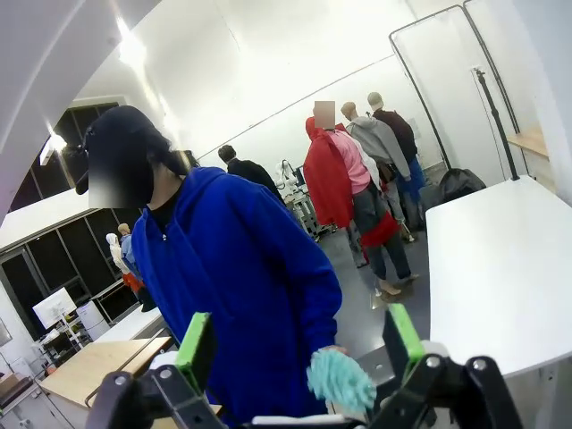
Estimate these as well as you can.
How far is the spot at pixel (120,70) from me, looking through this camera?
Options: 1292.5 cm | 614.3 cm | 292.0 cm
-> 614.3 cm
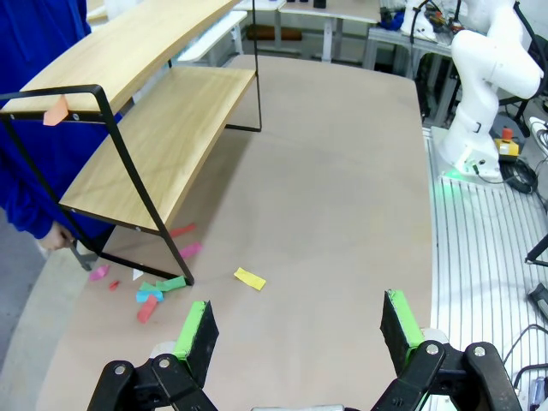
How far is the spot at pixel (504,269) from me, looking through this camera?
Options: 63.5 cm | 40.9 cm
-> 63.5 cm
